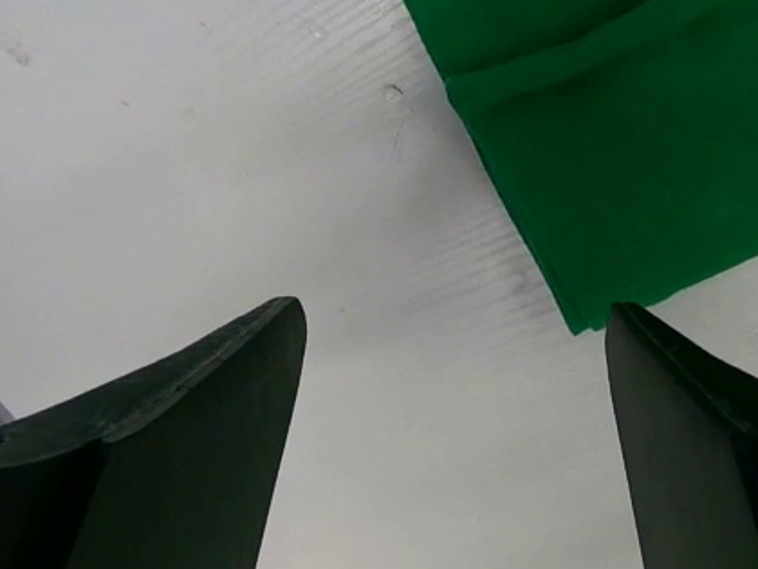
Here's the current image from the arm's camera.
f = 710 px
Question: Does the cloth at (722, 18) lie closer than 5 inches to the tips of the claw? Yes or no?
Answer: yes

